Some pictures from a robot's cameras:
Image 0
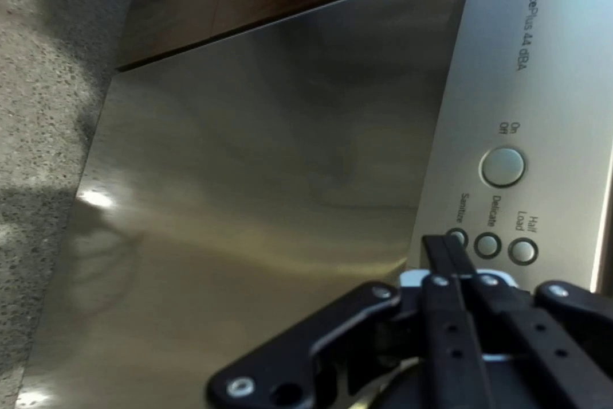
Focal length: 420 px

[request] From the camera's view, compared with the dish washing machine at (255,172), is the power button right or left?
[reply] Right
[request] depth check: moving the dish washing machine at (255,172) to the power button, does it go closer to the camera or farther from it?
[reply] Closer
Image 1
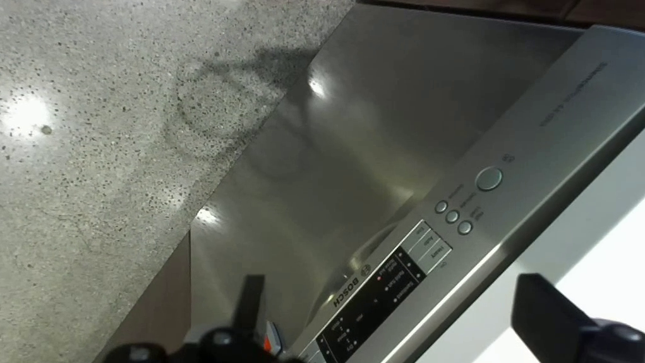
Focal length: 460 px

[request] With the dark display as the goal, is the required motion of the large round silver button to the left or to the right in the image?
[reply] Left
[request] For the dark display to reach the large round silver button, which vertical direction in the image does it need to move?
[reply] Up
